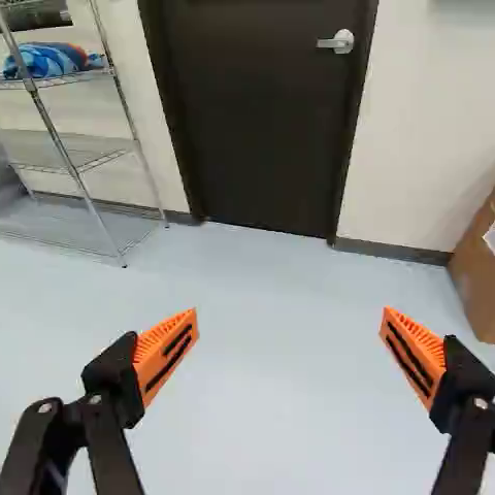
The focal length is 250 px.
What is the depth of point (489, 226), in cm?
103.4
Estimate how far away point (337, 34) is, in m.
0.940
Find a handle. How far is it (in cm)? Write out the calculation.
Pixel: (336, 43)
Opposite edges: (317, 41), (354, 41)
Span in the image = 354 - 317 = 37 px
True span ~ 14.3 cm
Depth = focal length * true span / span in the image = 250 * 14.3 / 37 = 96.6 cm
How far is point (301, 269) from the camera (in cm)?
134.4
